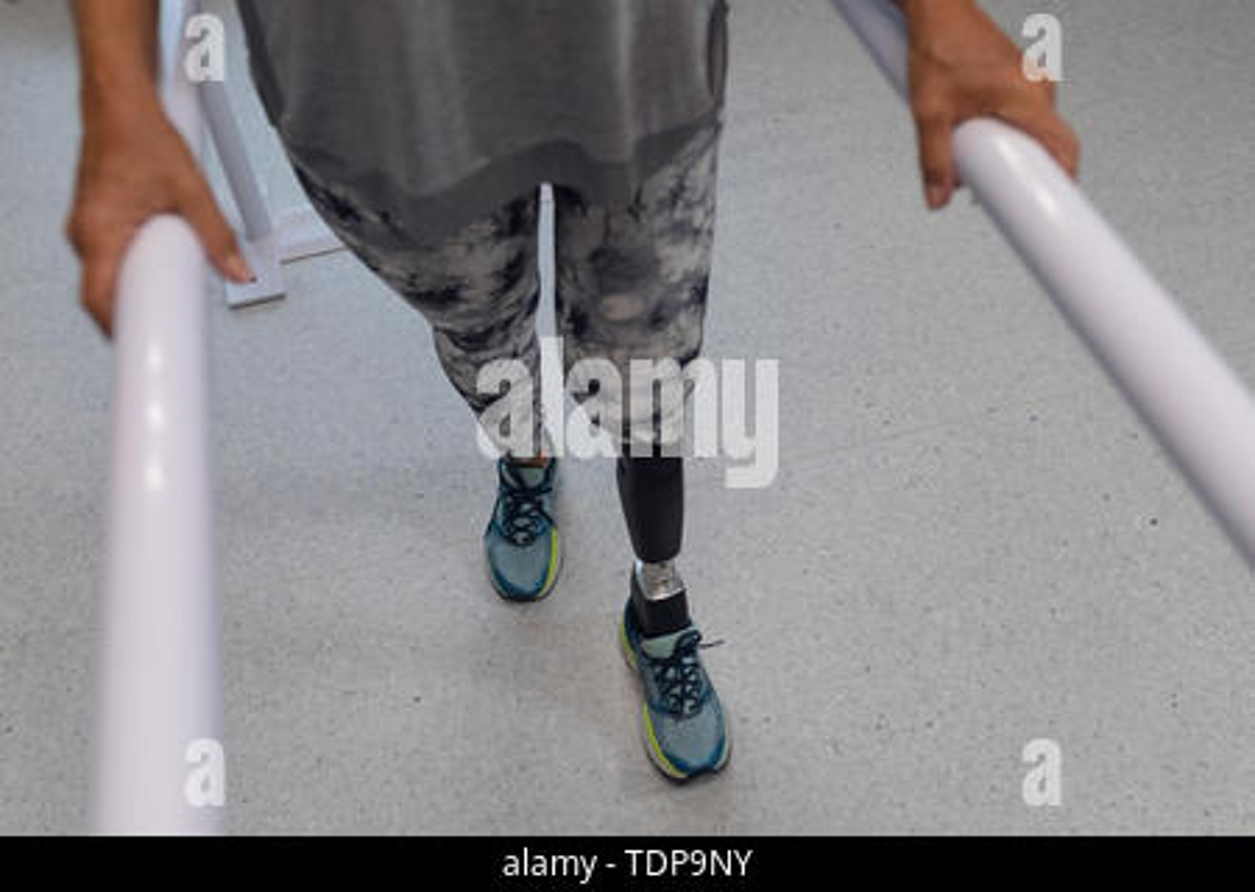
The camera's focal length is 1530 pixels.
Please determine how far apart the marbled leggings near x=592, y=277 and the teal and yellow sneaker near x=676, y=701 are. I need it in m. Roughly is fine.
Around 0.6 m.
Please determine how far apart the prosthetic leg near x=653, y=542 and the shoe sole near x=648, y=723 are. I need it in m. Roughly is fine.
Around 0.3 m.
Could you tell me the width of the shoe sole near x=648, y=723, in m? Roughly is fine.
Around 0.1 m.
Which one is less deep in the scene, the shoe sole near x=648, y=723 or the marbled leggings?
The marbled leggings.
